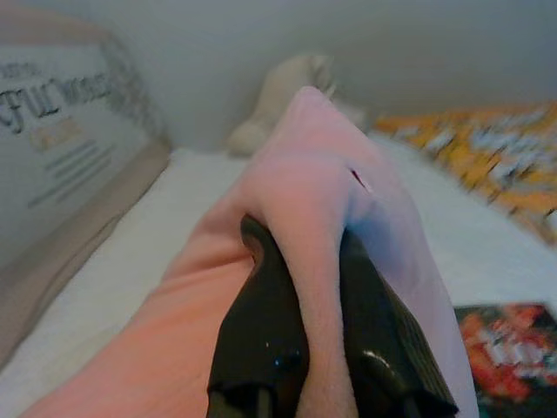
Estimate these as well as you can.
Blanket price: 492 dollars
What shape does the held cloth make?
It rises to a peak, a bit like a tent.
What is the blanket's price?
The blanket's price is 492 dollars.
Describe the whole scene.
A black two-fingered gripper is pinching a soft pink cloth above a white surface. A pale item with printed lettering stands on the left, and a yellow-orange patterned item lies on the right. A pale, blurry object sits near the wall at the back, and a dark item with a red pattern is at the lower right.
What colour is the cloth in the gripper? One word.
Pink
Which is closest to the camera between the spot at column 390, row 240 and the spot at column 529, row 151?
the spot at column 390, row 240
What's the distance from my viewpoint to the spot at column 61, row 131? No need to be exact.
729 millimetres
